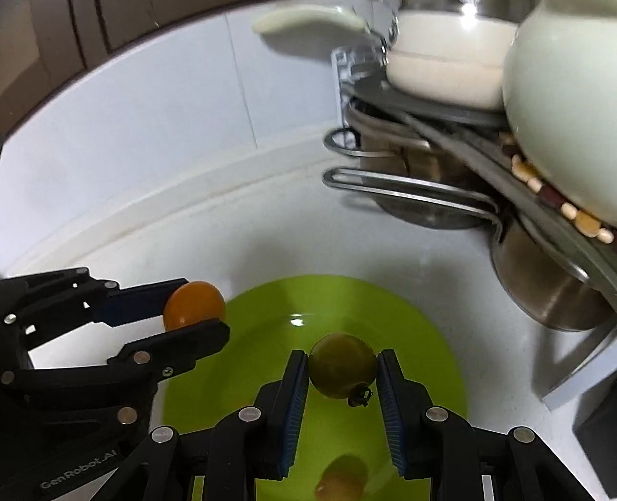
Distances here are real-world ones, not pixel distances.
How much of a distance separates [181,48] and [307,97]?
0.611 ft

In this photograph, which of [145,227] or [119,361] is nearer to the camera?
[119,361]

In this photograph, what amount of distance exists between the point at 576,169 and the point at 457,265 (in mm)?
176

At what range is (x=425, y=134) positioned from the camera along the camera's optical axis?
20.5 centimetres

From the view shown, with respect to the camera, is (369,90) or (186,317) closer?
(186,317)

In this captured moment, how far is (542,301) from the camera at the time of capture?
0.185 m

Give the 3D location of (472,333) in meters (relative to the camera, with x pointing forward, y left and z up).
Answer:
(0.208, -0.133, -0.066)

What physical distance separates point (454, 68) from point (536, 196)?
13.1cm

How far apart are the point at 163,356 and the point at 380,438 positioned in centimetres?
14.7

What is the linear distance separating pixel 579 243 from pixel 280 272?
0.252 m

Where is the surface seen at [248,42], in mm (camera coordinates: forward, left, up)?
(299, 83, 260)

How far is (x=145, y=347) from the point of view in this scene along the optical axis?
0.102 m

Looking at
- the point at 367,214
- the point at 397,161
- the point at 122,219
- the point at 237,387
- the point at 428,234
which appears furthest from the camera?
the point at 122,219

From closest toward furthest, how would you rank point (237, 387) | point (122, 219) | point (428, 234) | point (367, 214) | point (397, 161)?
point (237, 387) < point (397, 161) < point (428, 234) < point (367, 214) < point (122, 219)

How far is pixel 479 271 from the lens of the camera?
250mm

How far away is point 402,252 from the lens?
28.4 centimetres

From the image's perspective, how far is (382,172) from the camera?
257 mm

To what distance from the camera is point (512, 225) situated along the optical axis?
200 millimetres

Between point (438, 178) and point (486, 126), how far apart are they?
7.3 cm

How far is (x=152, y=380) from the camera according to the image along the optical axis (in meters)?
0.091

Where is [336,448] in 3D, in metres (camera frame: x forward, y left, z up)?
(0.164, -0.016, -0.131)

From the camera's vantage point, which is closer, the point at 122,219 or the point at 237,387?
the point at 237,387

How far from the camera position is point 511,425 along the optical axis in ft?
0.483
